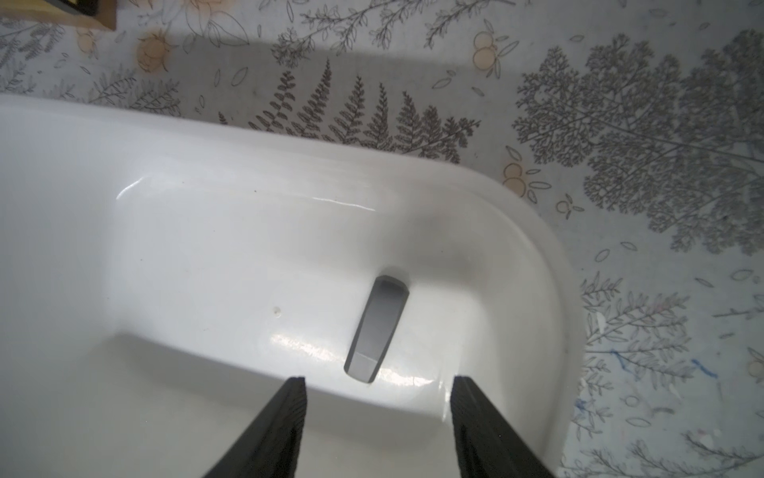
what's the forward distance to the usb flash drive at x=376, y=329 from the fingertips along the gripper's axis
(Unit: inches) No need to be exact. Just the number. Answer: 2
